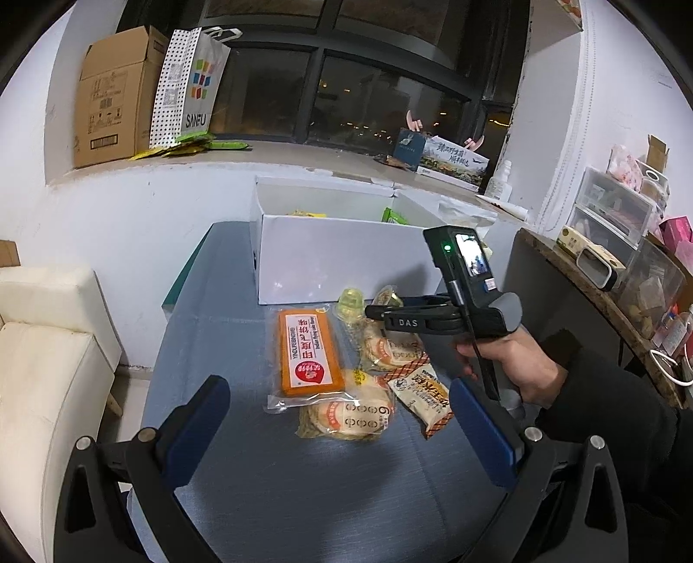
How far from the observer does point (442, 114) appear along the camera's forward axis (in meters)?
0.906

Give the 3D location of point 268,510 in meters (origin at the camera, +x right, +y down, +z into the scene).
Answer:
(-0.053, 0.154, 0.145)

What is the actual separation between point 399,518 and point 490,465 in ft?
0.480

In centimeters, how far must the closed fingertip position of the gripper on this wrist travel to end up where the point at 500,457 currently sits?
8.6

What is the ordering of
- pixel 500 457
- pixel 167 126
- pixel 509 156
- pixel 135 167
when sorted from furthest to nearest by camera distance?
pixel 509 156
pixel 167 126
pixel 135 167
pixel 500 457

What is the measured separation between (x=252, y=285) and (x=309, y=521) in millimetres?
294

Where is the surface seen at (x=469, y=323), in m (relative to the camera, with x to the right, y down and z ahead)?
(0.114, 0.021, 0.219)

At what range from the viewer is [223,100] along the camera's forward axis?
72.4cm

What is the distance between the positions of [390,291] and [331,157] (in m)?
0.529

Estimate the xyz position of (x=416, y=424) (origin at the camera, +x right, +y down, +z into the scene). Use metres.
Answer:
(0.073, 0.121, 0.233)

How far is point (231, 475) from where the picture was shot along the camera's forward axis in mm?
160

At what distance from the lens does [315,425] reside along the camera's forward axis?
20.5cm

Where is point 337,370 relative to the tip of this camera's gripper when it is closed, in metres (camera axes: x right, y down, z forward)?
(-0.003, 0.029, 0.107)

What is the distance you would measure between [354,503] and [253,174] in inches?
21.07

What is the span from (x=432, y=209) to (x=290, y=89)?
2.378ft

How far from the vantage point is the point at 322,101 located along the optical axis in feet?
2.676

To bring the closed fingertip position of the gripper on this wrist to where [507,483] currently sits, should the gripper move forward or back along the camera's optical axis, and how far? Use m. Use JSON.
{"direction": "back", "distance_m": 0.075}

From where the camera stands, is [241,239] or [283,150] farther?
[283,150]

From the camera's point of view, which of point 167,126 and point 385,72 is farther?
point 385,72

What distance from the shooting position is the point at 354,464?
19.1 centimetres

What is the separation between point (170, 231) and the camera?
484 millimetres

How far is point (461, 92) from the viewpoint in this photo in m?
0.808

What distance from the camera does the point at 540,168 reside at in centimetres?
62.2

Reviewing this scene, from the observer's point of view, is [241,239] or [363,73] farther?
[363,73]

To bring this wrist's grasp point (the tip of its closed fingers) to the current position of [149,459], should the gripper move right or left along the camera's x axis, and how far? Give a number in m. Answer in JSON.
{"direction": "left", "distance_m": 0.055}

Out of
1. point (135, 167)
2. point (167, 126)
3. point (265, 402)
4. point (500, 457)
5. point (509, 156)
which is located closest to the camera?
point (500, 457)

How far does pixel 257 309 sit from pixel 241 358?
0.256 feet
